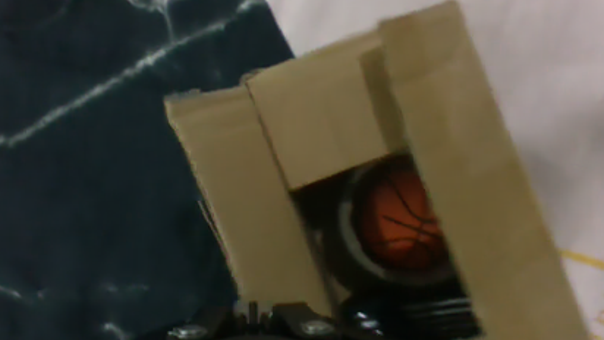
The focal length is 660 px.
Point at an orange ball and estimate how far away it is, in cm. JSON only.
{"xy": [399, 229], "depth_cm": 39.2}
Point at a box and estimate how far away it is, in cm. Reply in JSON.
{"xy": [386, 94], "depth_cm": 30.8}
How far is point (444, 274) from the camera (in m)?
0.389
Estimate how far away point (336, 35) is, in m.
0.454
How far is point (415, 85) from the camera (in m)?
0.286
